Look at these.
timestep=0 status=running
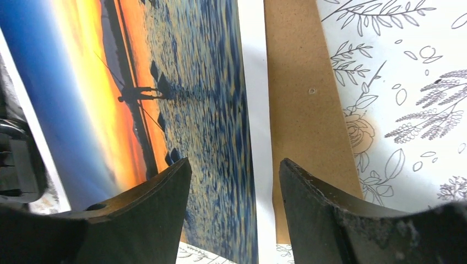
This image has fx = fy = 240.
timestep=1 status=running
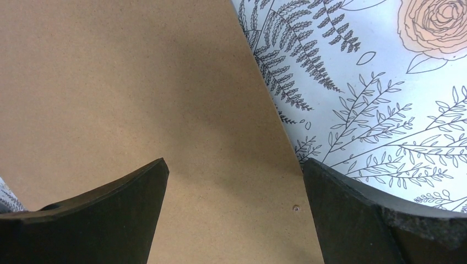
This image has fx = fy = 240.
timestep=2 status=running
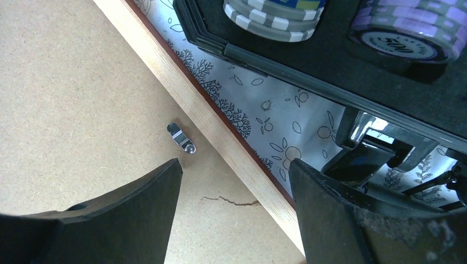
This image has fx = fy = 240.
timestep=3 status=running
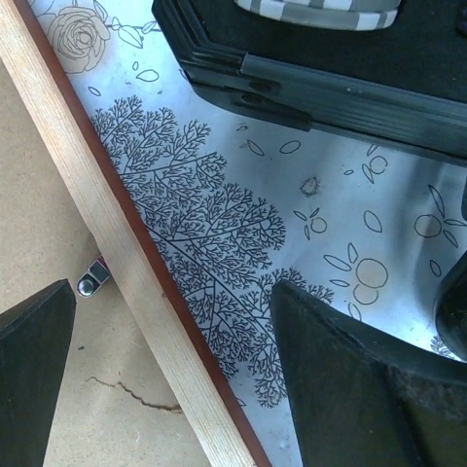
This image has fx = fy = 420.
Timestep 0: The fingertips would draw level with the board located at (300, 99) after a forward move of 0.03 meters.
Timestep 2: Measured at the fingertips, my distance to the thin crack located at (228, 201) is 0.03 meters.
